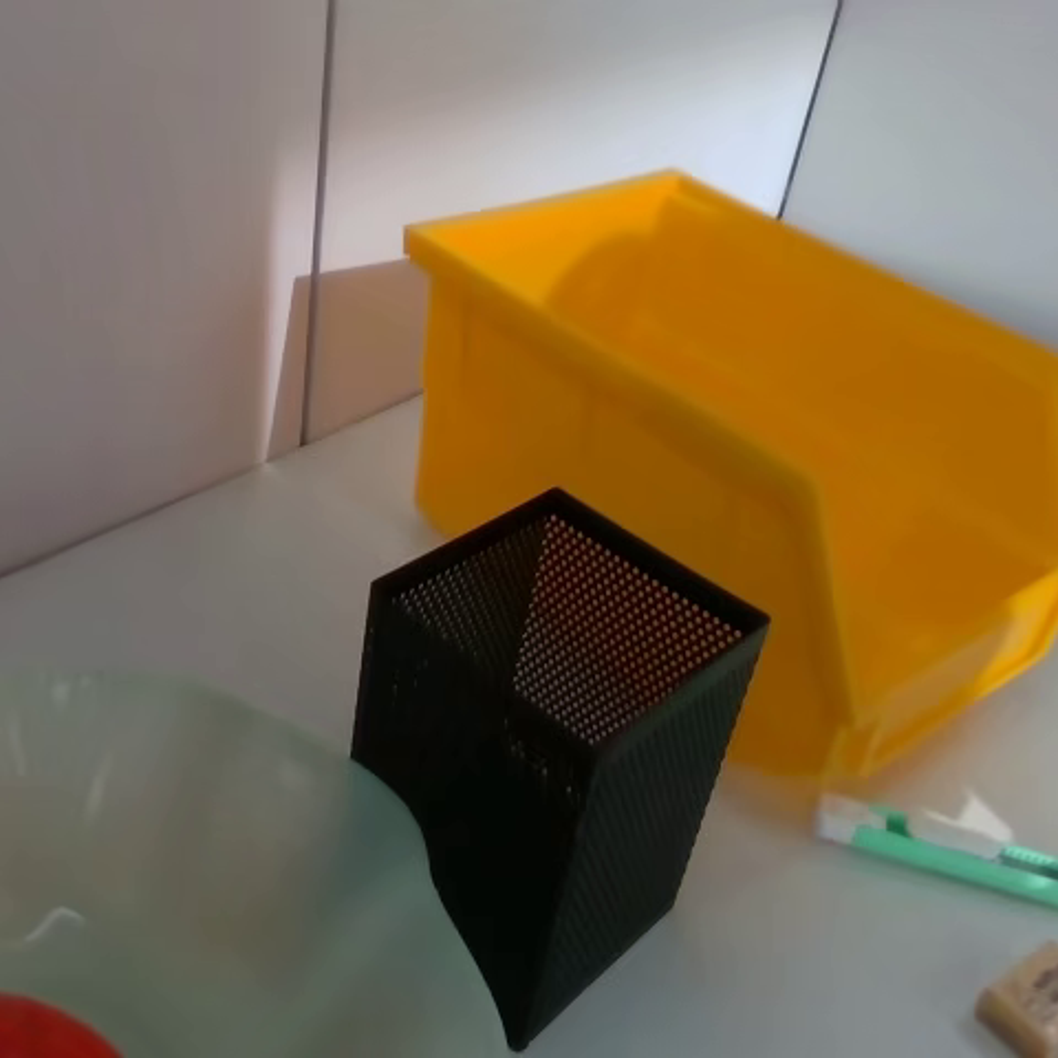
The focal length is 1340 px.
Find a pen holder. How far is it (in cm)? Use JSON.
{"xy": [558, 752], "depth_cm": 29.4}
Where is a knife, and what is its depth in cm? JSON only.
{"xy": [1010, 867], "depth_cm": 40.9}
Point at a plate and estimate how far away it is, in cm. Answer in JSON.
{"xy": [219, 796], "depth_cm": 35.2}
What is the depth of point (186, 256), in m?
0.467
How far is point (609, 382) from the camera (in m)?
0.411
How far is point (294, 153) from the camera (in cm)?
48.3
